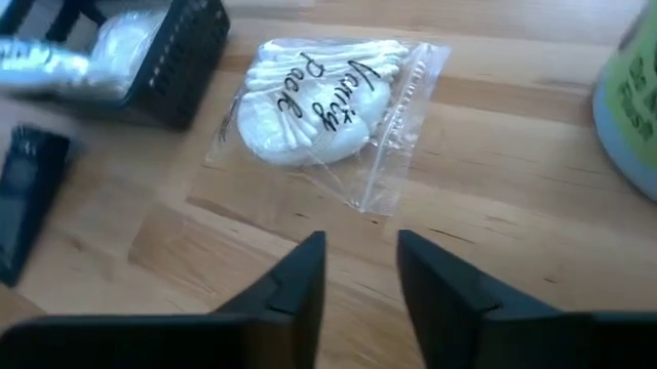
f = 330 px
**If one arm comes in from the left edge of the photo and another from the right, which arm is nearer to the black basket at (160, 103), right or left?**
left

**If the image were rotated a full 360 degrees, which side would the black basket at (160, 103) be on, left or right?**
left

